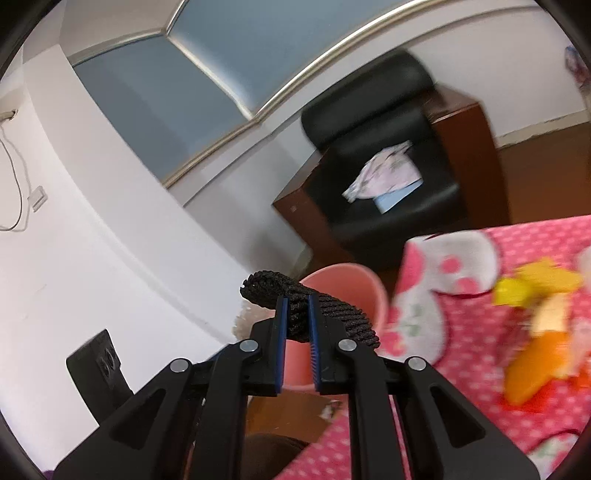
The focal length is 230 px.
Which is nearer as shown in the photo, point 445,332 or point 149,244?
point 445,332

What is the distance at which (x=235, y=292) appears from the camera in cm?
95.0

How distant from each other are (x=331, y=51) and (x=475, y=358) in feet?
4.68

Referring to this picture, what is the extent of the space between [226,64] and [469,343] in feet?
6.21

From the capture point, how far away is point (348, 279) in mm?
373

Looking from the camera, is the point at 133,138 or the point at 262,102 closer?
the point at 133,138

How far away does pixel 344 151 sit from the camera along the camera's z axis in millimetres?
1144

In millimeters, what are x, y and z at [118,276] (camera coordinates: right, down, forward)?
(-697, 131, 679)

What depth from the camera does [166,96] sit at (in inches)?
40.68

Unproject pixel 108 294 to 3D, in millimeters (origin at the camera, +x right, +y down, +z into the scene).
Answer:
(-726, 198, 639)

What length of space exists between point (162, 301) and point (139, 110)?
1.08 metres

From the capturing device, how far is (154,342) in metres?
0.74

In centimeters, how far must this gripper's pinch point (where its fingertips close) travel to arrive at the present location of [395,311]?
19.6

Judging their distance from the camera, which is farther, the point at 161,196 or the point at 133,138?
the point at 133,138

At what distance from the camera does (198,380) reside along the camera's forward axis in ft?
0.20

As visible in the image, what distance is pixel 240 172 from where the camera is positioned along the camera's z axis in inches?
52.16

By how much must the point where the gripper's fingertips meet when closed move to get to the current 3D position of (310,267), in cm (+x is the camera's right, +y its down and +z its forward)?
(9.1, 12.2, 135.0)

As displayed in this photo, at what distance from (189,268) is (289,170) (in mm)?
1082

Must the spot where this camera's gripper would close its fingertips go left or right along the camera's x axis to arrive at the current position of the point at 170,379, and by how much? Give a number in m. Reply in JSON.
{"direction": "left", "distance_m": 0.041}

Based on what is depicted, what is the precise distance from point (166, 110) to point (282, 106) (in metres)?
0.76

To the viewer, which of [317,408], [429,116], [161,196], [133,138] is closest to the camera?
[429,116]

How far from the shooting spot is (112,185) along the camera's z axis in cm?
62.7

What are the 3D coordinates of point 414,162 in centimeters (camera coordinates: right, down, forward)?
(48.6, -33.2, 80.3)

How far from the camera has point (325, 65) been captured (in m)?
1.02

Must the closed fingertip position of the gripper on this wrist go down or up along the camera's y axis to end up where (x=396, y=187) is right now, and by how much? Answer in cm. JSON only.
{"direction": "up", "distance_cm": 23.7}

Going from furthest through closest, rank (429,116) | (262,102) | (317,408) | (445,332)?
1. (262,102)
2. (317,408)
3. (429,116)
4. (445,332)

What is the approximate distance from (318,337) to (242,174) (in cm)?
137.7
